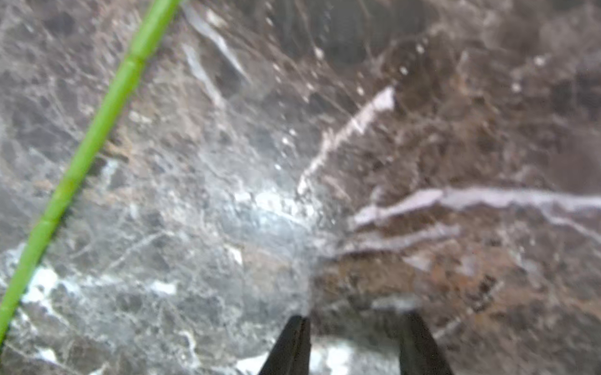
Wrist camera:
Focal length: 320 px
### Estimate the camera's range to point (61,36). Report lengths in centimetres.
I'd say 10.1 cm.

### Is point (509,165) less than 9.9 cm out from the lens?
yep

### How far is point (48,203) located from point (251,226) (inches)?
approx 3.0 in

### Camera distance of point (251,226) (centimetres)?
10.4 cm, roughly.

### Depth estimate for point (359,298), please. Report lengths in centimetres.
I'd say 10.1 cm.

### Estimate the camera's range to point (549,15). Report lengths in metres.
Looks like 0.059 m.

